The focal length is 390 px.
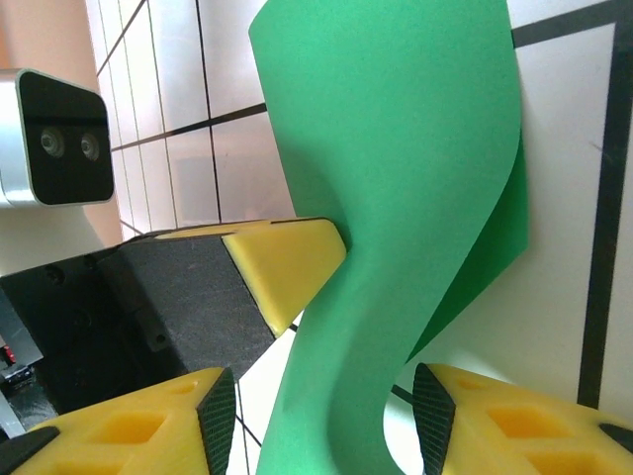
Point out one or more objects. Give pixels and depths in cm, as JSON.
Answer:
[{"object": "sheet", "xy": [396, 148], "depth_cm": 11.2}]

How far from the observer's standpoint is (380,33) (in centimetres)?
11.0

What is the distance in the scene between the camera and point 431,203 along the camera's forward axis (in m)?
0.11

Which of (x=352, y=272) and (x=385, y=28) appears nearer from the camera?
(x=385, y=28)

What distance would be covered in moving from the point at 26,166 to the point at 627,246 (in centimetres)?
15.8

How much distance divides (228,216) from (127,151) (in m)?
0.29

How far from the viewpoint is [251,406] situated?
247 millimetres

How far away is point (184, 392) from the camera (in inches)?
3.03

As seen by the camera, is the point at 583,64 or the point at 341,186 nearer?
the point at 583,64

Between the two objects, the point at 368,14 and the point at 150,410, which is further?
the point at 368,14

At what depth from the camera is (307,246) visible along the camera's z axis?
128 mm

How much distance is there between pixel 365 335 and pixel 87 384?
0.08 metres

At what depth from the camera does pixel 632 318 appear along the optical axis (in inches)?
2.86

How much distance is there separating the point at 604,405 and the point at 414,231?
0.06 meters

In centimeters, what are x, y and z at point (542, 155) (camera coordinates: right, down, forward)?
(4.7, -1.8, 8.1)

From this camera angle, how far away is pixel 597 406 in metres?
0.08

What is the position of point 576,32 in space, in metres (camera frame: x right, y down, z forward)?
(0.049, -0.039, 0.072)

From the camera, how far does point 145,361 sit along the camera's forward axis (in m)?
0.13
